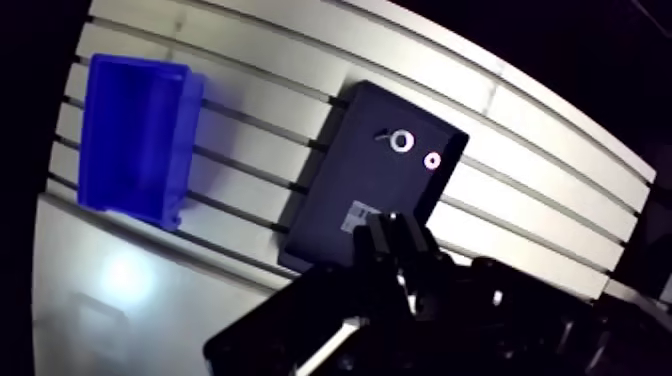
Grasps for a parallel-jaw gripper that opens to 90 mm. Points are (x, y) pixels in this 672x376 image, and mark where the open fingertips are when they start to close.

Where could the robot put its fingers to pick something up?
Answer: [[160, 121], [208, 143]]

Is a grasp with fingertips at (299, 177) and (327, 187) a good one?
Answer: Yes

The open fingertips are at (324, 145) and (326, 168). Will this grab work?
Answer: No

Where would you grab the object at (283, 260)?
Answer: [[302, 174], [328, 182]]

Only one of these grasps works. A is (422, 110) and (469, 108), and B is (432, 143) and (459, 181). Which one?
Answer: B

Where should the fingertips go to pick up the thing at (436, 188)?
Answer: [[430, 157], [467, 151]]

